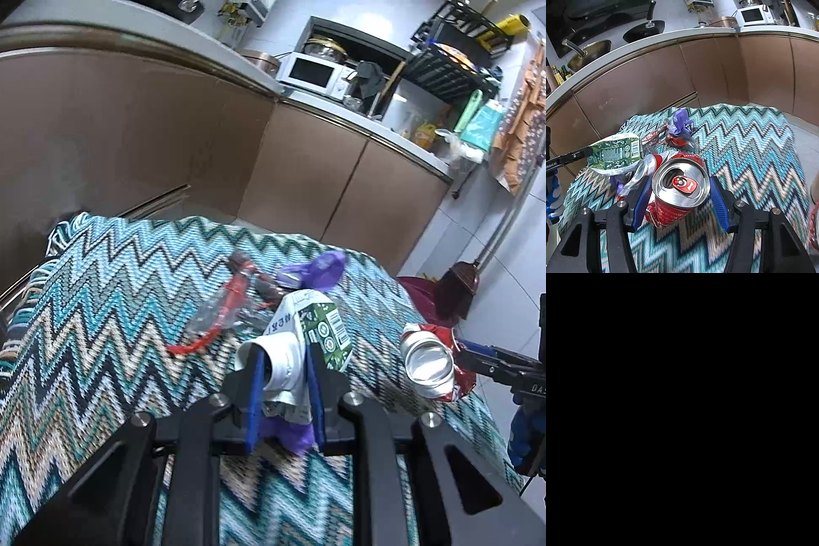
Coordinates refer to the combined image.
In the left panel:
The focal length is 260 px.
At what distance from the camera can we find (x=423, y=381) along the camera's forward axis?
0.589 feet

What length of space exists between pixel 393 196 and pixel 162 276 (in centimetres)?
111.6

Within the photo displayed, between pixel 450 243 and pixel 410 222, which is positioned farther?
pixel 410 222

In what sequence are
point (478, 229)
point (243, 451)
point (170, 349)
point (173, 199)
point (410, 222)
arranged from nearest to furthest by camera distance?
point (243, 451) < point (170, 349) < point (173, 199) < point (478, 229) < point (410, 222)

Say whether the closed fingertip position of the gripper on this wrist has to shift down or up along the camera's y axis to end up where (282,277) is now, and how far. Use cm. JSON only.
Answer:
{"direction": "up", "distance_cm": 3.4}

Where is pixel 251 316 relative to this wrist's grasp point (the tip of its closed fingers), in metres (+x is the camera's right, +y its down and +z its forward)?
(-0.030, 0.007, 0.143)

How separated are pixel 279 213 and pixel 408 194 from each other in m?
0.647

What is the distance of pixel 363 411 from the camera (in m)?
0.068

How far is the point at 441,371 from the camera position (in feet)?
0.583

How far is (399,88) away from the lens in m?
1.191

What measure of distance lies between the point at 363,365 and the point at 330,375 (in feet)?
0.719

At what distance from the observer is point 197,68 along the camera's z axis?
40.0 cm

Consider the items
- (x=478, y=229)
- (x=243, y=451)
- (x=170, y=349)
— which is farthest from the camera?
(x=478, y=229)

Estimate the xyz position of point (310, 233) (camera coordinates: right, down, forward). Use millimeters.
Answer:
(189, -204, 1290)

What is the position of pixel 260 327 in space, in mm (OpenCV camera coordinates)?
(-13, 58, 274)

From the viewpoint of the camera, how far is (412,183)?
1.022 meters

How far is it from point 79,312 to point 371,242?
4.112 ft

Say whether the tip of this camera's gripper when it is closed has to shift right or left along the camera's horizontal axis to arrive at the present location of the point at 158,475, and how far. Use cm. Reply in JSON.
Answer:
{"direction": "left", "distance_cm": 4.2}

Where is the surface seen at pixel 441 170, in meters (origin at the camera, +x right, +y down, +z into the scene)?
(0.768, -0.487, 0.933)

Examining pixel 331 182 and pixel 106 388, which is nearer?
pixel 106 388

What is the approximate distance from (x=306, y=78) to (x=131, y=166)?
145.4 cm

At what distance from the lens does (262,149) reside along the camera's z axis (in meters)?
1.125

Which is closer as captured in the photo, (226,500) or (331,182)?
(226,500)

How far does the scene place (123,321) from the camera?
22.0 cm

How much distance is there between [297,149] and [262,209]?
1.167 feet

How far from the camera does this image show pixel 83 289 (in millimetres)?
226

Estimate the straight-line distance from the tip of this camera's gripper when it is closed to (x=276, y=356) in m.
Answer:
0.019
